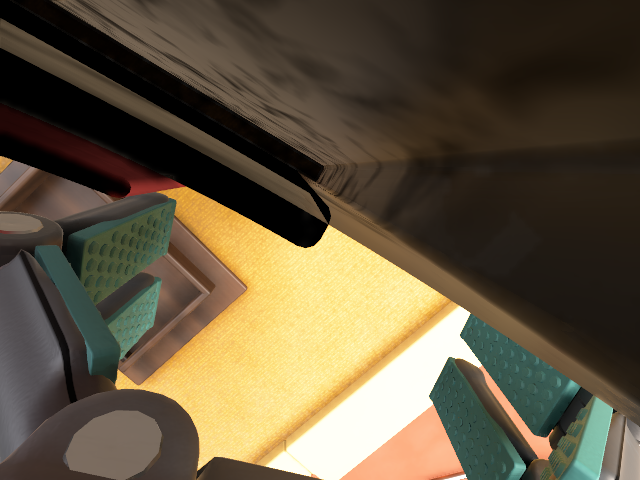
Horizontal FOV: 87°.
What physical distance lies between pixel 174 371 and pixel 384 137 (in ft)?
1.38

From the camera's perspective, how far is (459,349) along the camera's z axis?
408mm

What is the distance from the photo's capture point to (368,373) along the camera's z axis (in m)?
0.42

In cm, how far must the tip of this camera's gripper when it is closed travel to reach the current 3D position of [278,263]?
27.0

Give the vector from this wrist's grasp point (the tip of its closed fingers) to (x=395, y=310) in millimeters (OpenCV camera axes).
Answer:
(94, 61, 289)

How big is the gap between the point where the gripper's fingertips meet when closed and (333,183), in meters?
0.13

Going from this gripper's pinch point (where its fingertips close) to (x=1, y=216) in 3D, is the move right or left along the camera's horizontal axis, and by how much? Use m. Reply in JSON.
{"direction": "left", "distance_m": 0.060}

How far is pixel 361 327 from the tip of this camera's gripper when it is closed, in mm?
306

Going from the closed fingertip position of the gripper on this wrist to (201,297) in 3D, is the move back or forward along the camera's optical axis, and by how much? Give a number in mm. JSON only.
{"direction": "forward", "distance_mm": 232}

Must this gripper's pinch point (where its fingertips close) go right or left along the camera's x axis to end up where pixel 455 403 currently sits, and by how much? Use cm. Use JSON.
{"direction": "right", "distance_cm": 5.0}

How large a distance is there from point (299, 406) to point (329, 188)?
0.32 m

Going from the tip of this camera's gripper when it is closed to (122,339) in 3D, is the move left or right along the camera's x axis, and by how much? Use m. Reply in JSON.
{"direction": "left", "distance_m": 0.059}

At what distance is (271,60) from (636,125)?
2.70 inches

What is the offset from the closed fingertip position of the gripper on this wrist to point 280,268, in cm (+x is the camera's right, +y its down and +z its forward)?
(-4.4, 0.8, 26.7)

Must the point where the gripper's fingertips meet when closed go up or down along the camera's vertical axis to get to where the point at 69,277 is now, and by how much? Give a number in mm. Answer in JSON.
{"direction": "up", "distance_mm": 19}

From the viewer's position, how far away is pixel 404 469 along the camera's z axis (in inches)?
17.28

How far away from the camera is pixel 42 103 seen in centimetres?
1.8

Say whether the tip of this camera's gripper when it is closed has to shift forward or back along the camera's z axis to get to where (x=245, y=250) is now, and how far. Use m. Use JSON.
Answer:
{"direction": "forward", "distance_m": 0.259}

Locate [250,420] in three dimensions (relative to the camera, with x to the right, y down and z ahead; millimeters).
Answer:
(-89, 230, 432)

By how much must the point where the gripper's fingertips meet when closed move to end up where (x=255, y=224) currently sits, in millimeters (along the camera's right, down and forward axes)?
(-71, -43, 254)
